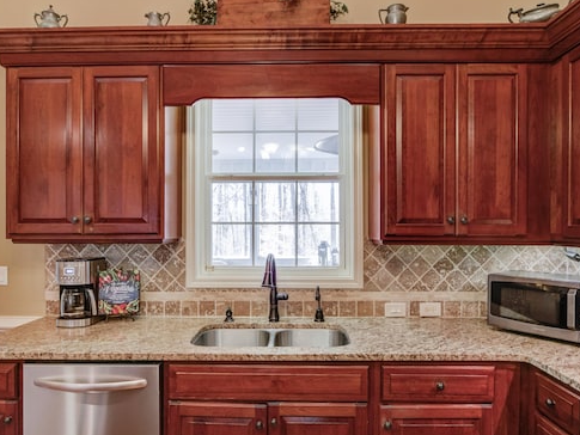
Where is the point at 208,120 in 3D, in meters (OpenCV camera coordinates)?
(-0.50, -0.60, 2.61)

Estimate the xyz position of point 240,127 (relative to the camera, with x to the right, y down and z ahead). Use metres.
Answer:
(-0.31, -0.56, 2.64)

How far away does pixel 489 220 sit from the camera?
211cm

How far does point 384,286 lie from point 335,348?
0.72 meters

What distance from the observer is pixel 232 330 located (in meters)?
2.40

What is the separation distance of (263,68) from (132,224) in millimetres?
1047

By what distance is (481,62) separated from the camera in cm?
214

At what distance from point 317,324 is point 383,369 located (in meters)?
0.60

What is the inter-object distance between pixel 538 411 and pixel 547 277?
0.62 m

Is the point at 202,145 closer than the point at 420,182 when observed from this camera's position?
No

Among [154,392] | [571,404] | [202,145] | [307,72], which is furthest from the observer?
[202,145]

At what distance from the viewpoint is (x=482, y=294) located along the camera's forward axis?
247cm

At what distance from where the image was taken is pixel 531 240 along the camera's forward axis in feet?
6.96

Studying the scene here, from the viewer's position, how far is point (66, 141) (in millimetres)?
2172

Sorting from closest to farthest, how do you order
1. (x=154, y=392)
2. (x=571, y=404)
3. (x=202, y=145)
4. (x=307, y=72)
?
1. (x=571, y=404)
2. (x=154, y=392)
3. (x=307, y=72)
4. (x=202, y=145)

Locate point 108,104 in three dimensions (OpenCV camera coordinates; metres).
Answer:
(-0.94, -0.58, 2.18)

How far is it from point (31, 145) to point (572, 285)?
8.89ft

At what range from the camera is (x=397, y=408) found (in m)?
1.81

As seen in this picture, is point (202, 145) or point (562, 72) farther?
point (202, 145)

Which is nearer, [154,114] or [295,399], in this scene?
[295,399]

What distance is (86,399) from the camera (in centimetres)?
182

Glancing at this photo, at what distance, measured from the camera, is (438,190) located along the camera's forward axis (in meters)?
2.12

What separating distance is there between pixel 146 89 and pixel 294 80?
0.76 m
